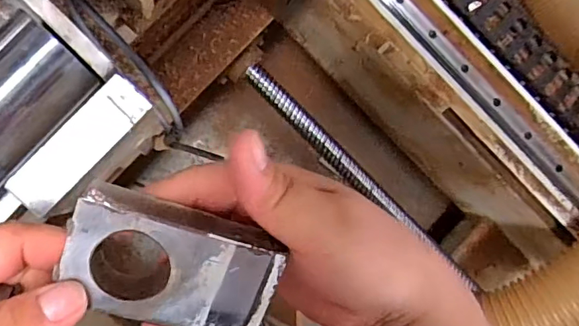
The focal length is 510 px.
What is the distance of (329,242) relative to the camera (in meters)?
0.209

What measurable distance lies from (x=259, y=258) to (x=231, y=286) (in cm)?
1.7

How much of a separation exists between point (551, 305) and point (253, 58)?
24.42 inches

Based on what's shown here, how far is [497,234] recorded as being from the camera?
116.1 cm

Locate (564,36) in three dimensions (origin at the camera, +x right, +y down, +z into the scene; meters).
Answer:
(0.668, -0.307, 1.324)

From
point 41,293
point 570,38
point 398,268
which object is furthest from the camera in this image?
point 570,38

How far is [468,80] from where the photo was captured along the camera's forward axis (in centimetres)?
90.7

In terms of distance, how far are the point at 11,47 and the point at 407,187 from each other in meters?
1.067

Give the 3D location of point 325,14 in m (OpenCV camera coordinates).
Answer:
(0.062, -0.265, 0.940)

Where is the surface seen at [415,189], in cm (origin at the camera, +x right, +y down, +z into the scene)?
(30.5, 6.6, 128.5)

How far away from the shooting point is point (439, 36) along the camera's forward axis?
88.8cm

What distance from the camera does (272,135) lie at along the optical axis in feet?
4.225

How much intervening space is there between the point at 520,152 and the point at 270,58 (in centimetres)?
60.6

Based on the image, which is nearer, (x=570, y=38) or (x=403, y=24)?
(x=403, y=24)

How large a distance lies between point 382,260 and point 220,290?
67mm

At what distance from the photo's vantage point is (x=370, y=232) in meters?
0.212

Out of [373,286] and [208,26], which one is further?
[208,26]

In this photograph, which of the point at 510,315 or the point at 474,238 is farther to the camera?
the point at 474,238

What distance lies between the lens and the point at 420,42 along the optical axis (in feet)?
2.925

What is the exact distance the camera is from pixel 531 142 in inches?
36.34

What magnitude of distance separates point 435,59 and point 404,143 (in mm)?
279

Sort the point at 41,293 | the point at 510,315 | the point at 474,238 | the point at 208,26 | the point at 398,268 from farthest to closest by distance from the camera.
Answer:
the point at 474,238
the point at 510,315
the point at 208,26
the point at 398,268
the point at 41,293

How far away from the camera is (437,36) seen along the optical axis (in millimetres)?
887
